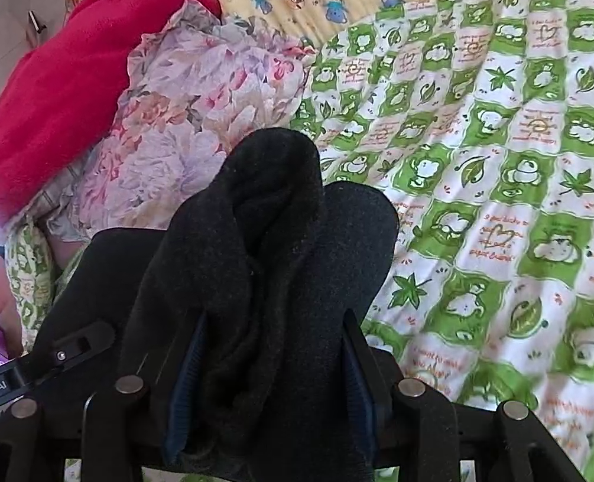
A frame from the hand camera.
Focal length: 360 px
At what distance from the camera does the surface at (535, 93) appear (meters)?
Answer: 0.223 m from the camera.
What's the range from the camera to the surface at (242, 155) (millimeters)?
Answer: It's roughly 127 mm from the lens.
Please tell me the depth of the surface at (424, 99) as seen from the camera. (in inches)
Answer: 12.0 in or so.
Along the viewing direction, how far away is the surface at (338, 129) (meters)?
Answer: Depth: 0.379 m.
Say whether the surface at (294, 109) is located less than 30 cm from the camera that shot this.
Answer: No
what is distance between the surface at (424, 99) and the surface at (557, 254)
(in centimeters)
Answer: 19.8 cm or so.
